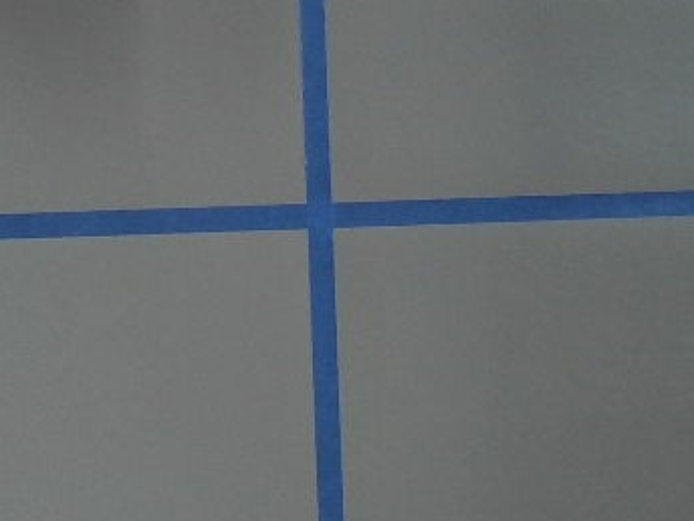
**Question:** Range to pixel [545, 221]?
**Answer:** 38.0cm or so.

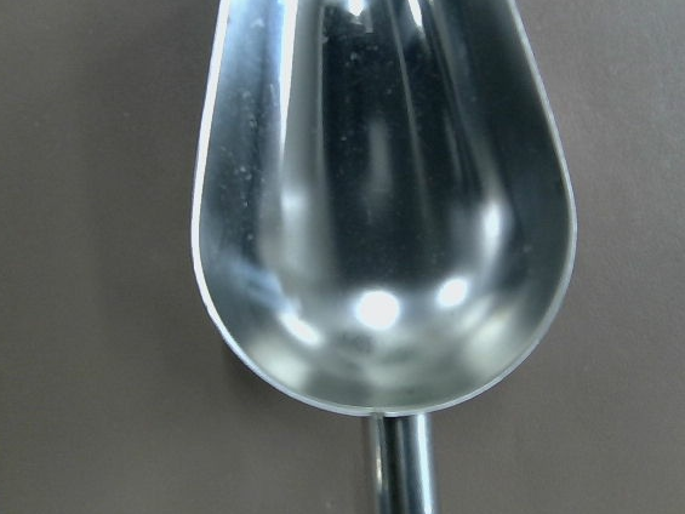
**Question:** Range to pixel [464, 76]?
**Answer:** 16.6cm or so.

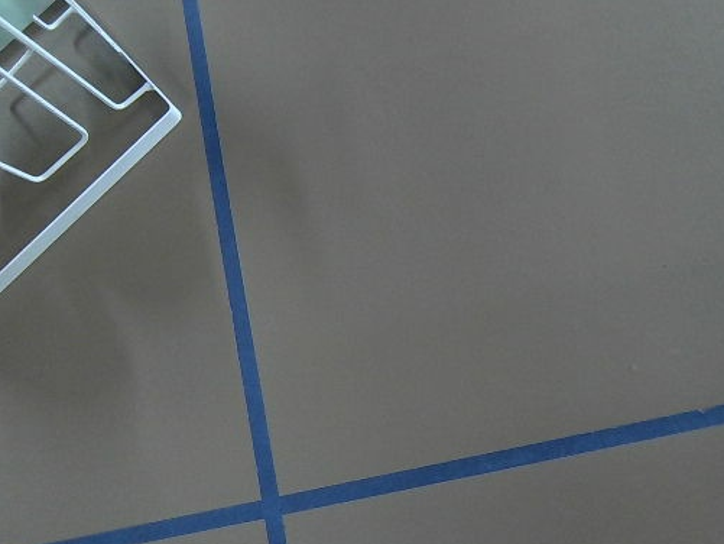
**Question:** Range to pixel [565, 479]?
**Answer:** 34.5cm or so.

